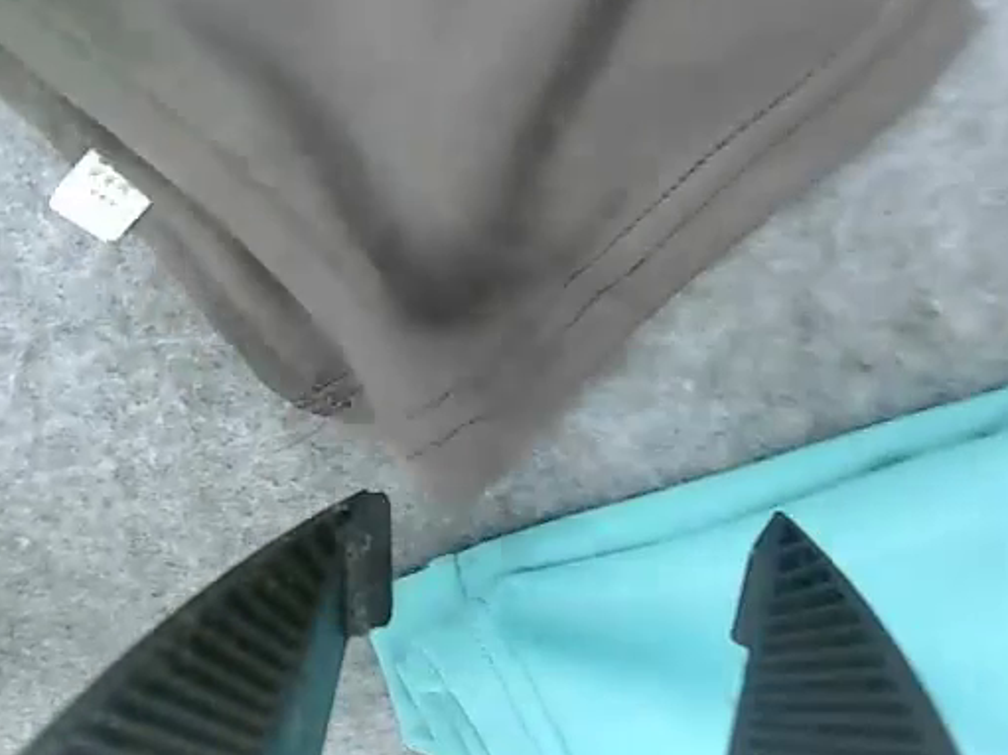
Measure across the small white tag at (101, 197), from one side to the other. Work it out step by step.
Actual span ~ 1.6 cm
Opposite edges: (76, 226), (121, 176)
Span in pixels = sqrt((121 - 76)**2 + (226 - 176)**2) = 67 px
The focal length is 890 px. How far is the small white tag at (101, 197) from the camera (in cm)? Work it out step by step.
Distance from the camera = focal length * actual span / span in pixels = 890 * 1.6 / 67 = 21.3 cm
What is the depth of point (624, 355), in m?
0.21
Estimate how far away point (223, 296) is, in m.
0.20
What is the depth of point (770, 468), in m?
0.21
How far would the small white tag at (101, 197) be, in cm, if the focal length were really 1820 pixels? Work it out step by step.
Distance from the camera = focal length * actual span / span in pixels = 1820 * 1.6 / 67 = 43.5 cm
